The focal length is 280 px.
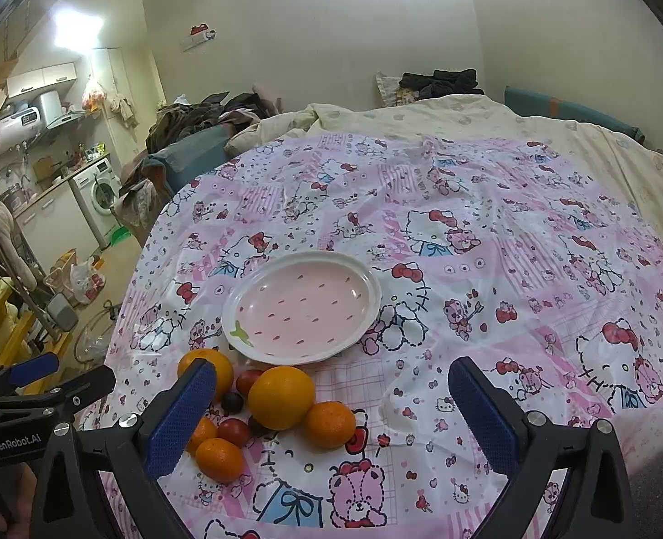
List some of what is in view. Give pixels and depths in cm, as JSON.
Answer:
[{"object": "cream quilt", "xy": [435, 114], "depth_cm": 108.8}, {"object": "pink plate", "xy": [303, 305], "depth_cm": 36.6}, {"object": "sheet", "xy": [480, 260], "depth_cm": 34.4}]

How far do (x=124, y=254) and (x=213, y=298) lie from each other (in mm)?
2119

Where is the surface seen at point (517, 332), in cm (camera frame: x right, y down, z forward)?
(20.8, 6.9, 25.9)

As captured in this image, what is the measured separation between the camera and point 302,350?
0.30 metres

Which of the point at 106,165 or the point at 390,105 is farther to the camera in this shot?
the point at 106,165

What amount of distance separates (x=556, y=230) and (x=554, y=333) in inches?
8.63

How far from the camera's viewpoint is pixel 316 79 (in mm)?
1390

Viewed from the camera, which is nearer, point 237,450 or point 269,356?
point 237,450

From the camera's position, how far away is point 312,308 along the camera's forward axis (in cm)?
35.9

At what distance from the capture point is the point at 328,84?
1.41 m

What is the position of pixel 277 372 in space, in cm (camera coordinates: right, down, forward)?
(-4.7, 9.0, 23.3)

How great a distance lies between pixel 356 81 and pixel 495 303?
1607 mm

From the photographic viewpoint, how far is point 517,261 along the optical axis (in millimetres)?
328

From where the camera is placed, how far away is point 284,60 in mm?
1310

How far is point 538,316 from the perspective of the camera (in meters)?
0.26

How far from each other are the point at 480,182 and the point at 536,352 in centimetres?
39.7

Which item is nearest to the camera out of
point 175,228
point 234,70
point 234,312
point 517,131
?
point 234,312

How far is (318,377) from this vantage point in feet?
0.89
